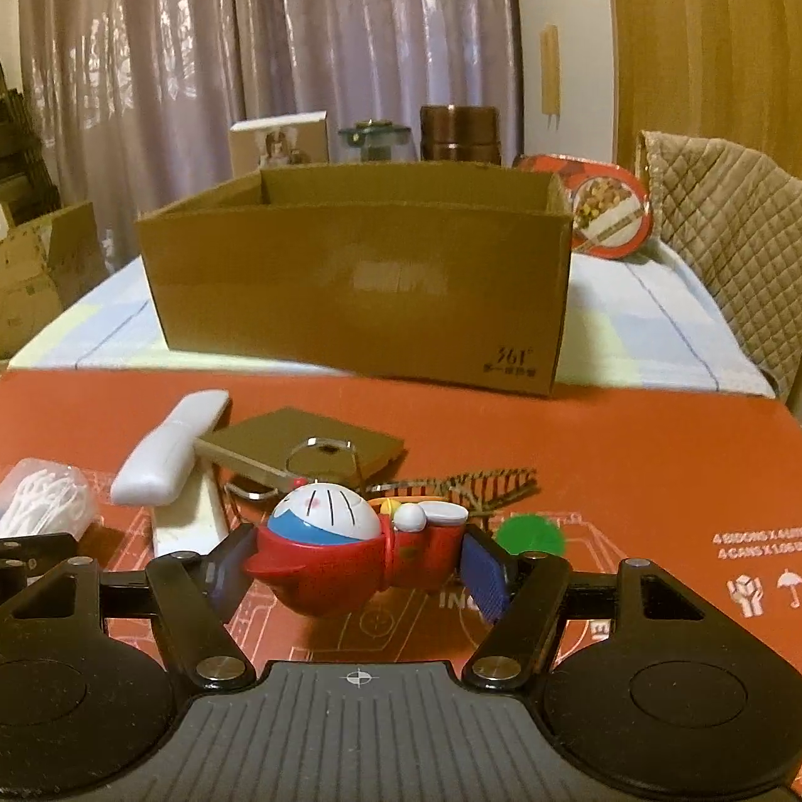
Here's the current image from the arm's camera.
Which would turn out longer in real life, the red Doraemon toy or the box at (427, 270)?
the box
The box at (427, 270) won't move. To reach it, does the red Doraemon toy go up or down in the image?
up
would the box at (427, 270) travel farther from the camera or closer to it on its way to the red Doraemon toy?
closer
